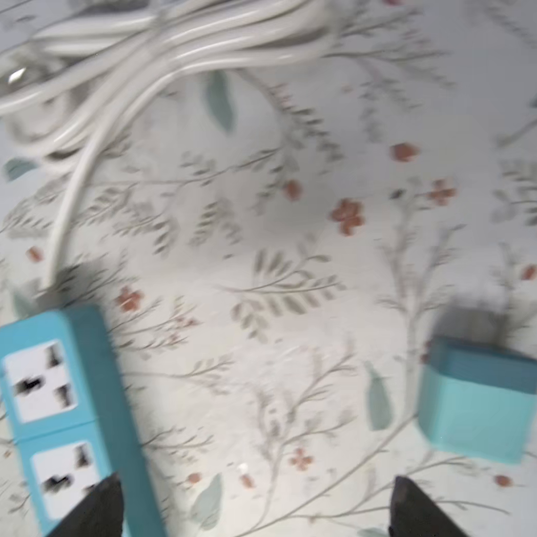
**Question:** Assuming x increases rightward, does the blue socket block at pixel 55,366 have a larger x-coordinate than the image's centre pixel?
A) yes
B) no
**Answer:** B

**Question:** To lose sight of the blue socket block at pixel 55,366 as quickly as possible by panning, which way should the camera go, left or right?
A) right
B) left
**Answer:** A

